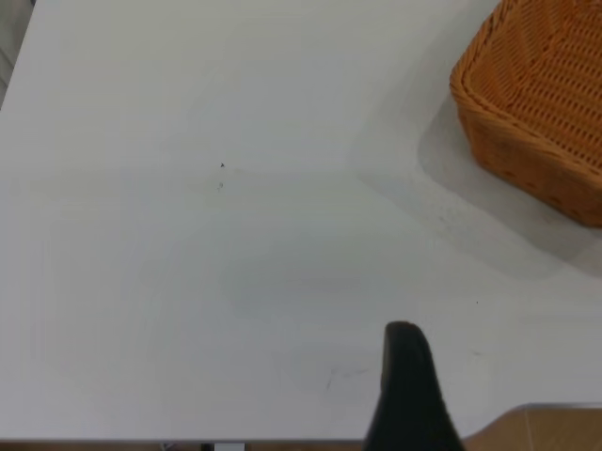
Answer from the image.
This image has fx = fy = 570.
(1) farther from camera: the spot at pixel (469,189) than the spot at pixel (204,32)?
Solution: No.
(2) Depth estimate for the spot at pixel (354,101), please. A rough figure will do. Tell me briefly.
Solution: Around 543 mm.
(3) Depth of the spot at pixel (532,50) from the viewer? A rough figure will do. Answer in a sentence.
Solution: I'd estimate 527 mm.
